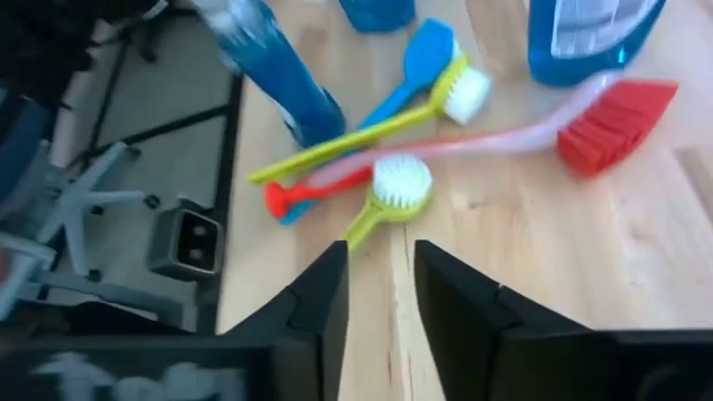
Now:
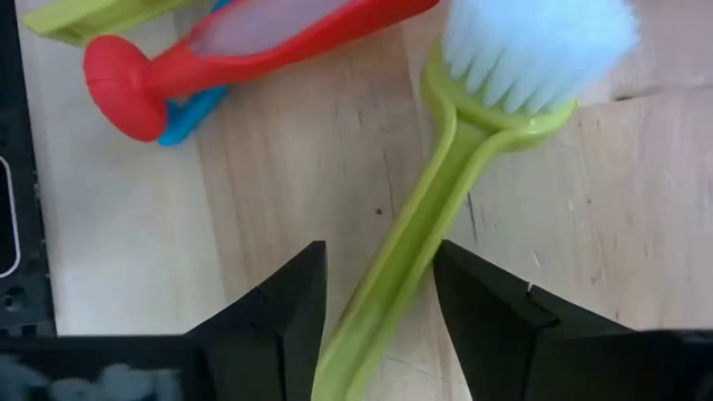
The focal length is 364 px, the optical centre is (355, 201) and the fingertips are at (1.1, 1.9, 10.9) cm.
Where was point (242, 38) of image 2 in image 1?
[318, 182]
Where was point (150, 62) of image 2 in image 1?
[285, 191]
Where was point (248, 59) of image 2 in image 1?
[321, 190]
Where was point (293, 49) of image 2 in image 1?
[334, 186]
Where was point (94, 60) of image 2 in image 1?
[270, 189]
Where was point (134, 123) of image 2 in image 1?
[274, 210]
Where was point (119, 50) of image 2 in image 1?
[279, 186]
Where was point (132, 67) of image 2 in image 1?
[278, 192]
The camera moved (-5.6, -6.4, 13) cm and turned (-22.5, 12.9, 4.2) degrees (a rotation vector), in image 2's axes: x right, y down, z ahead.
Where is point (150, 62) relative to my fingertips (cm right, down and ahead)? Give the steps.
In image 1: (285, 191)
Lens distortion: small, but there's too little parallax to triangulate reliably
Depth ≈ 10.0 cm
Right of the camera = (x − centre x) × depth ÷ focal length = (150 − 355) × 10.0 ÷ 364 = -5.6 cm
Down from the camera = (y − centre y) × depth ÷ focal length = (62 − 201) × 10.0 ÷ 364 = -3.8 cm
From the fingertips = (right, down, depth) − fingertips = (-5.6, -3.8, 10.0) − (1.1, 1.9, 10.9) = (-6.7, -5.7, -0.9) cm
Between the fingers? no
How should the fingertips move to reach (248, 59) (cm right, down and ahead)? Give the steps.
In image 1: (321, 190)
Lens distortion: small
With the camera's turn undone = (321, 190) rotated by (22.5, -12.9, -4.2) degrees = (220, 38)
Parallax in x = 220 − 248 = -28 px
Pixels from centre = 220 − 355 = -135 px
Depth = (focal length × move right − pixels from centre × move ahead) ÷ parallax = (364 × (-5.6) − (-135) × 13) ÷ (-28) = (-2038.4 − (-1755)) ÷ (-28) = -283.4 ÷ (-28) = 10.1 cm
Right of the camera = (x − centre x) × depth ÷ focal length = (248 − 355) × 10.1 ÷ 364 = -3.0 cm
Down from the camera = (y − centre y) × depth ÷ focal length = (59 − 201) × 10.1 ÷ 364 = -3.9 cm
From the fingertips = (right, down, depth) − fingertips = (-3.0, -3.9, 10.1) − (1.1, 1.9, 10.9) = (-4.1, -5.8, -0.8) cm
Between the fingers? no
